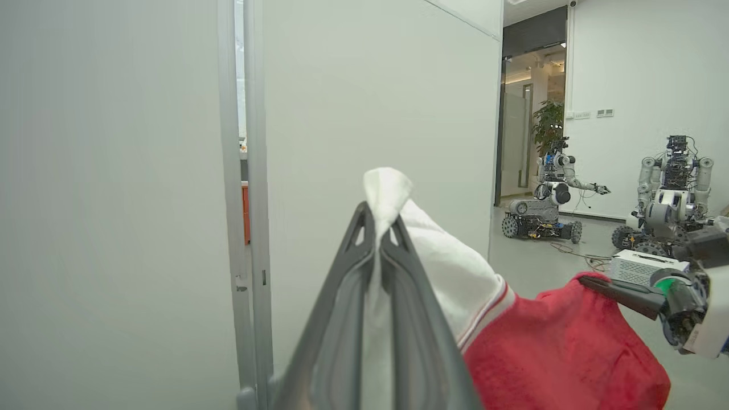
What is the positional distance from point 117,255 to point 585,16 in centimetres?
493.6

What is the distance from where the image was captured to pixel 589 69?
3.339 m

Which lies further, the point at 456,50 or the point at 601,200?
the point at 601,200

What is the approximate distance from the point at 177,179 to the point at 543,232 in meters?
3.031

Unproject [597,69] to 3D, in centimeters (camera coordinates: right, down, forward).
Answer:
(285.2, -154.2, 326.8)

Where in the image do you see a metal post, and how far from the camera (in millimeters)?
(253, 228), 603 millimeters

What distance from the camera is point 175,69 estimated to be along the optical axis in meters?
0.492

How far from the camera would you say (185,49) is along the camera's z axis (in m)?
0.500

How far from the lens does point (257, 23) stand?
1.878ft

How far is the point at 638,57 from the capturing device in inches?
116.54

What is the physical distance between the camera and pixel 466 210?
1.097m

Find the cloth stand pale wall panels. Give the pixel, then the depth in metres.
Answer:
[114,171], 0.451 metres

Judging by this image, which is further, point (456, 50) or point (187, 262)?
point (456, 50)

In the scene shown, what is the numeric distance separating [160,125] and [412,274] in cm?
58.0

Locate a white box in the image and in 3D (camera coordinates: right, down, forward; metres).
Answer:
[644,265], at (1.633, 0.406, 1.542)

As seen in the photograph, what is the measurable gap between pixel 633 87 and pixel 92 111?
176.18 inches

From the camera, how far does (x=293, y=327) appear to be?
68.0 cm

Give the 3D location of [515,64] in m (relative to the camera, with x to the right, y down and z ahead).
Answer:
(2.248, -1.956, 4.050)

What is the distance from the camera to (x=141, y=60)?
46.1 cm

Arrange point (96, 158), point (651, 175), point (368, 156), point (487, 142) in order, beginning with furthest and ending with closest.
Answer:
point (651, 175) > point (487, 142) > point (368, 156) > point (96, 158)
